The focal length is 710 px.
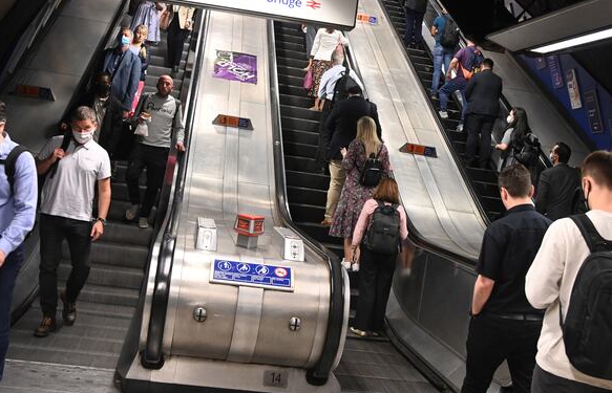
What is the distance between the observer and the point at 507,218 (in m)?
4.15

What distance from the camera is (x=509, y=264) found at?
407 cm

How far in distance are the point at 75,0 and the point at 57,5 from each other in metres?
0.59

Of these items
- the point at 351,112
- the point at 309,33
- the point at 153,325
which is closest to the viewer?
the point at 153,325

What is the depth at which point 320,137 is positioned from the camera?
9975mm

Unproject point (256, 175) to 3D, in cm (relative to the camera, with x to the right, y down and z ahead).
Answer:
(-66, -28, 943)

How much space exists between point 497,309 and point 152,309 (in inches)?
92.5

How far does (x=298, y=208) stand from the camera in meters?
9.71

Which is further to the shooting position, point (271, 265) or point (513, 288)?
point (271, 265)

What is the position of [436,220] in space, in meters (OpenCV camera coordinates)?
(1.75, 0.32, 9.61)

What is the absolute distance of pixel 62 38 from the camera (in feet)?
37.5

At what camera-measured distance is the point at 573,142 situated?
13.3 metres

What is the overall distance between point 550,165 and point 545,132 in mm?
2008

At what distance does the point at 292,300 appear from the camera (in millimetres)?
5254

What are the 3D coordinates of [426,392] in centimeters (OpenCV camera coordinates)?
(102, 166, 608)

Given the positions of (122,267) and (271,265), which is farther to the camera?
(122,267)

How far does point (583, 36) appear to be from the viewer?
7033 millimetres

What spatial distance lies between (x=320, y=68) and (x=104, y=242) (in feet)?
19.2

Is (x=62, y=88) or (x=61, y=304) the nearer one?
(x=61, y=304)

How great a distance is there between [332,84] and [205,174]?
8.96 ft

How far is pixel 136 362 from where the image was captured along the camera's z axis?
5.01 metres

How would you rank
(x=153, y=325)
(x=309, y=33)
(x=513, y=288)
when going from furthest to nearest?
1. (x=309, y=33)
2. (x=153, y=325)
3. (x=513, y=288)

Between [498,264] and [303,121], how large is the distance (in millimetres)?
8072
